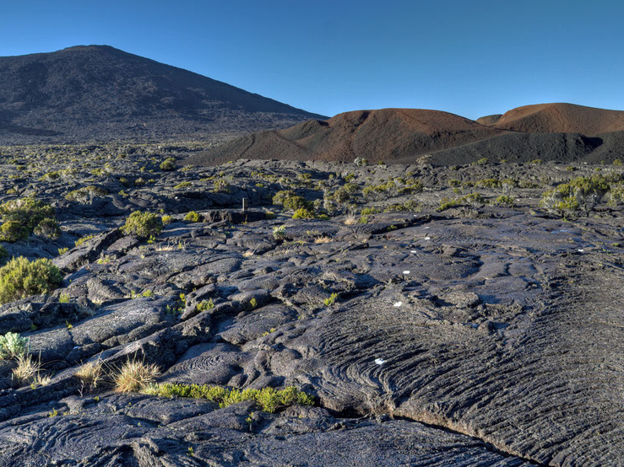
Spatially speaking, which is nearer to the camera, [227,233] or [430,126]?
[227,233]

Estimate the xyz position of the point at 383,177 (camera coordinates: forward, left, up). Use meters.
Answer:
(49.69, -8.77, 6.86)

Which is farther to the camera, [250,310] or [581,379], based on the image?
[250,310]

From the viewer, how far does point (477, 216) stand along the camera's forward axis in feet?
61.0

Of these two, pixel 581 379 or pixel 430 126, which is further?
pixel 430 126

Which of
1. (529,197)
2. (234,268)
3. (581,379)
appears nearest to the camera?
(581,379)

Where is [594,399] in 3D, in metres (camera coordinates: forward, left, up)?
(4.87, -3.41, -2.01)

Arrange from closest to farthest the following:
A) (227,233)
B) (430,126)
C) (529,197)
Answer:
(227,233)
(529,197)
(430,126)

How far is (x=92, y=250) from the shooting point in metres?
14.6

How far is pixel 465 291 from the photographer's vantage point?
844cm

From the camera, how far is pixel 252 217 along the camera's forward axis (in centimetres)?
1967

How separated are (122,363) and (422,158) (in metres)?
59.1

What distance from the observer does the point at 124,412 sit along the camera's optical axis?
5.32 metres

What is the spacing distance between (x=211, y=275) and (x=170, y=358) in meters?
4.41

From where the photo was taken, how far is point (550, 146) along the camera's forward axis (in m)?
61.0

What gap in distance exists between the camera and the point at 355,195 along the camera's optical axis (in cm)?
4074

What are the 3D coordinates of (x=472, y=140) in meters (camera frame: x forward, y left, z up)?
(69.03, -27.29, 15.87)

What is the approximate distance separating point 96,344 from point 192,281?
141 inches

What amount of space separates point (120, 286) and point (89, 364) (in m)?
5.12

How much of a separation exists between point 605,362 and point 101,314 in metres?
9.46

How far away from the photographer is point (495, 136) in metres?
67.4

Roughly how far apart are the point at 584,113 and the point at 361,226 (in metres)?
77.9

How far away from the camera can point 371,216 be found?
1905 centimetres
